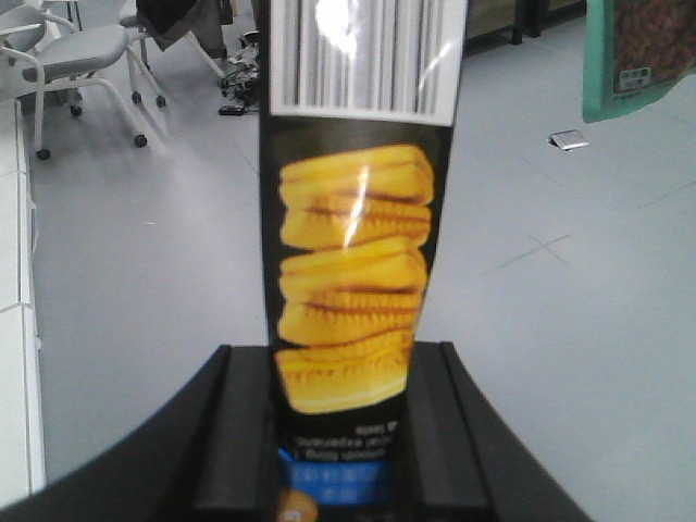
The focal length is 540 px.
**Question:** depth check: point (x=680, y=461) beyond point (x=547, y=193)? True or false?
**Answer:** False

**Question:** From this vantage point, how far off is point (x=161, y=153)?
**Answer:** 254 centimetres

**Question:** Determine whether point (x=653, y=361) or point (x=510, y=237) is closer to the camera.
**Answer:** Point (x=653, y=361)

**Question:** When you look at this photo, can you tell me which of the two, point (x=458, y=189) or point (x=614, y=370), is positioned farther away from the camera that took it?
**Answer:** Point (x=458, y=189)

